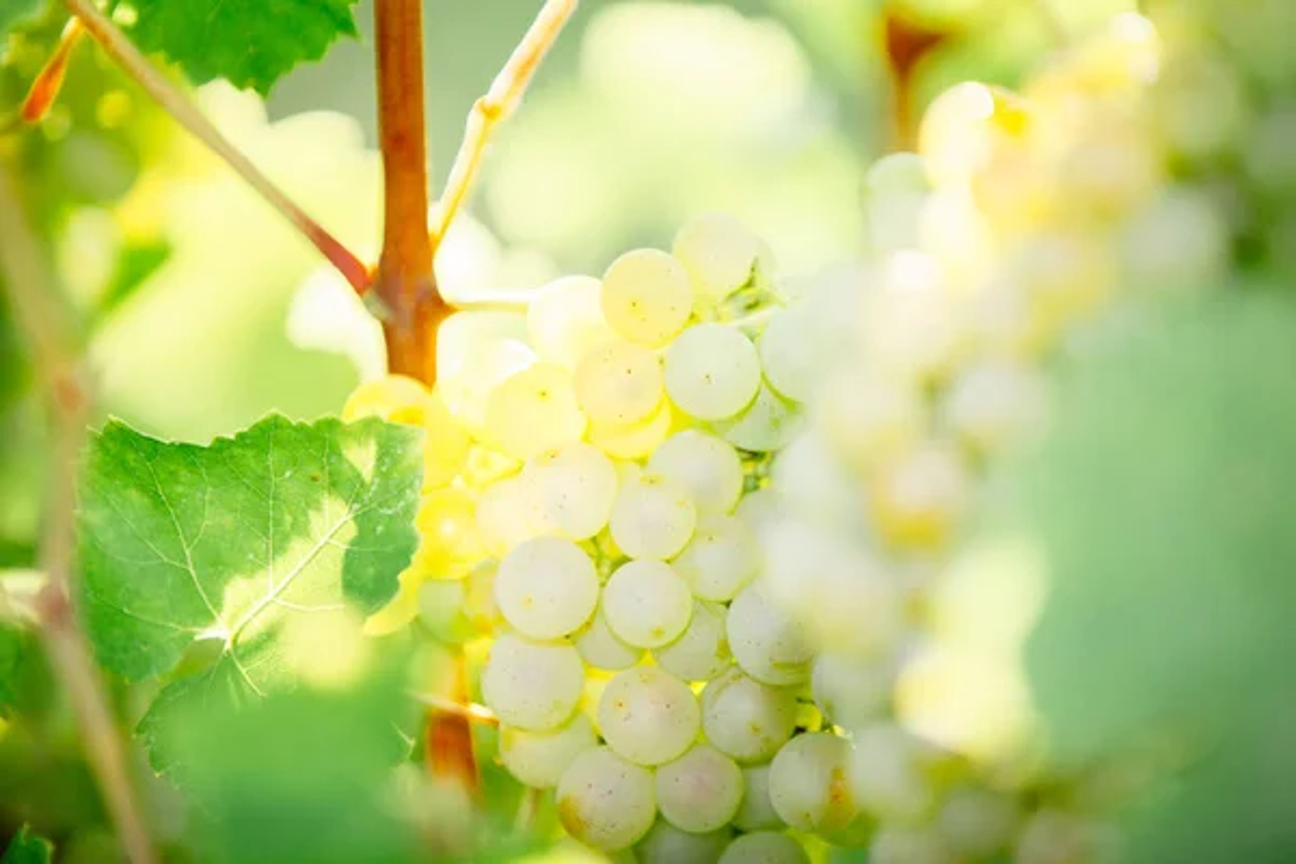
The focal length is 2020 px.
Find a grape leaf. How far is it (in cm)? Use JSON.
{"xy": [238, 549], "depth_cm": 28.6}
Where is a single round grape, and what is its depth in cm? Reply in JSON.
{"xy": [605, 800], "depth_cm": 29.3}
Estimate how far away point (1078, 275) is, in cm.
21.3
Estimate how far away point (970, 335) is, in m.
0.220
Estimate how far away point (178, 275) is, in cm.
36.8
